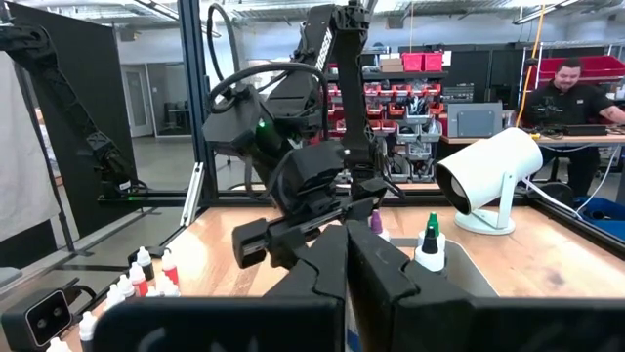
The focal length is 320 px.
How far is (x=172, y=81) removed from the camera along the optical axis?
170.89 inches

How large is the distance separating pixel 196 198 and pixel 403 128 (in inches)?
72.15

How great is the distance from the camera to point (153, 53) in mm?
4264

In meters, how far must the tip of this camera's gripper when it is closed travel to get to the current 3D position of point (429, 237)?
0.22

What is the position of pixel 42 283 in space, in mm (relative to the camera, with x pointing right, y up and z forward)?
(-1739, -675, 2004)

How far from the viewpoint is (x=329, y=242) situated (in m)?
0.09

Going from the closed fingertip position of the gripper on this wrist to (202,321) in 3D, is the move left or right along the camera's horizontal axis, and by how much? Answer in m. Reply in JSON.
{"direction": "left", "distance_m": 0.023}

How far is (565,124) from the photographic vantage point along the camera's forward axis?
2348 mm

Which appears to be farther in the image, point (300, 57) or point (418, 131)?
point (418, 131)

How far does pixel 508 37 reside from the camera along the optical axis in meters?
4.32

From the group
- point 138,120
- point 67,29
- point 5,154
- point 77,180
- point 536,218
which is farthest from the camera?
point 138,120

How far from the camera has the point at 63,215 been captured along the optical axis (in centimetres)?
221.0

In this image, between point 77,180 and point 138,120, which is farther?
point 138,120

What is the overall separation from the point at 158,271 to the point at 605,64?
398.3 centimetres

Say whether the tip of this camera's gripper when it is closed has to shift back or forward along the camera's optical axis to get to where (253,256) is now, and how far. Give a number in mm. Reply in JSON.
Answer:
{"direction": "forward", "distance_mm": 213}

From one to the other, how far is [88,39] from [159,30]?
2283 mm

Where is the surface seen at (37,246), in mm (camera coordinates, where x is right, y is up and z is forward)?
(-1807, -453, 2045)

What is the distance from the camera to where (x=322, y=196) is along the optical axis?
0.34 meters

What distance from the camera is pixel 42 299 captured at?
327 millimetres

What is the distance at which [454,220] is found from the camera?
618mm

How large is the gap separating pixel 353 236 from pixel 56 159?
2.69 metres

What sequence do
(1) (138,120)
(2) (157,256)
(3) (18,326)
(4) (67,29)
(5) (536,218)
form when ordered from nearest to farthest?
(3) (18,326)
(2) (157,256)
(5) (536,218)
(4) (67,29)
(1) (138,120)

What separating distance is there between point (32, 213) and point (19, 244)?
196mm

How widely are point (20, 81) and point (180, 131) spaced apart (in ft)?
8.59

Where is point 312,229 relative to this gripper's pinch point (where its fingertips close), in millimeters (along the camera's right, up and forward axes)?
(-13, -35, 217)

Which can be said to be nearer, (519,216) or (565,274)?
(565,274)

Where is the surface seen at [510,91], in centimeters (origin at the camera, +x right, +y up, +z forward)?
(248.1, 108.8, 397.0)
